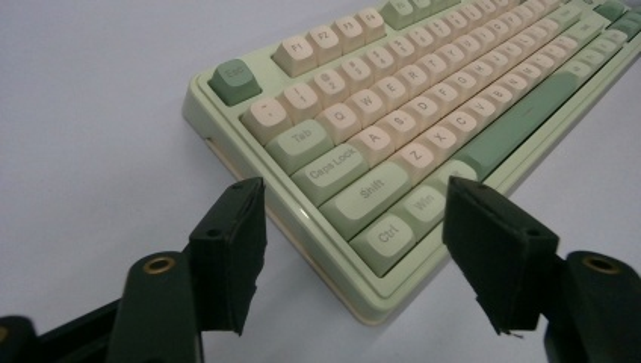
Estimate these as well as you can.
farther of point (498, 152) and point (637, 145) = point (637, 145)
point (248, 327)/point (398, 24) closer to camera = point (248, 327)
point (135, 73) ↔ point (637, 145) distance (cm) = 33
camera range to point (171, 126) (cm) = 18
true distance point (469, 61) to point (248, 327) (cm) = 20
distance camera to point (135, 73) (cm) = 20
